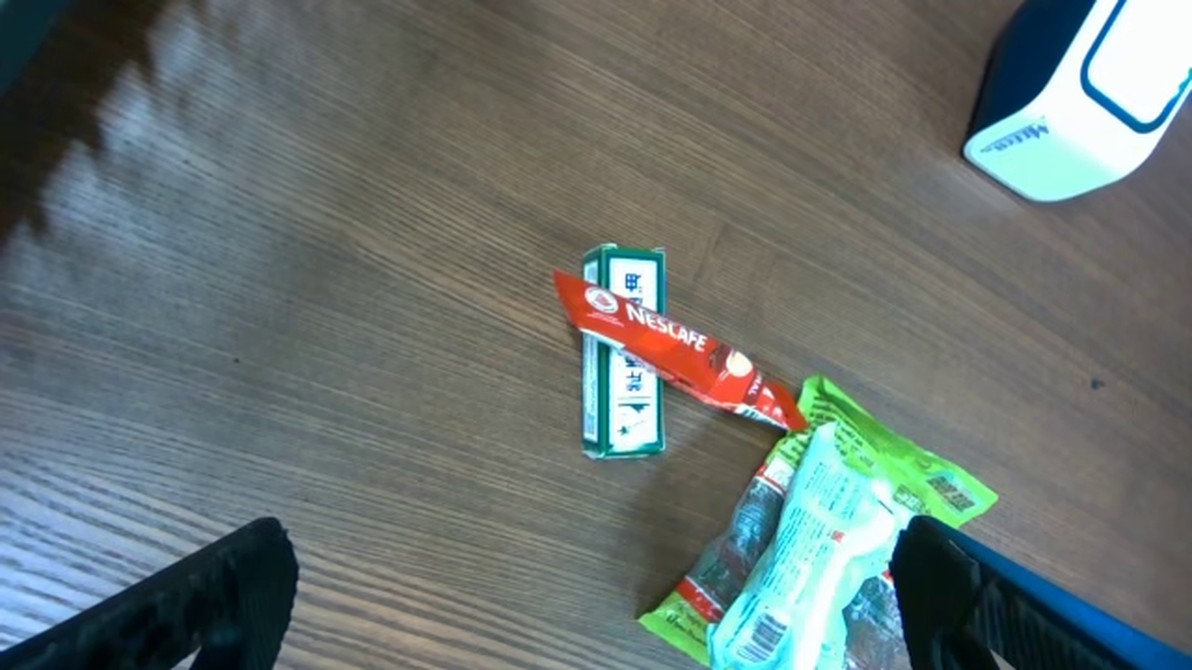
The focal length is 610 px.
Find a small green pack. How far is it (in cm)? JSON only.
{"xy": [624, 404], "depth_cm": 27.2}
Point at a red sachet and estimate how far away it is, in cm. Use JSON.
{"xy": [673, 348], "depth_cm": 27.7}
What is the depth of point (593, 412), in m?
0.28
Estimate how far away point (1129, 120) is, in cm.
33.8
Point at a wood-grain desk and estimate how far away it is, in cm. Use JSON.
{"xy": [336, 280], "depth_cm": 26.2}
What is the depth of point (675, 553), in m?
0.31
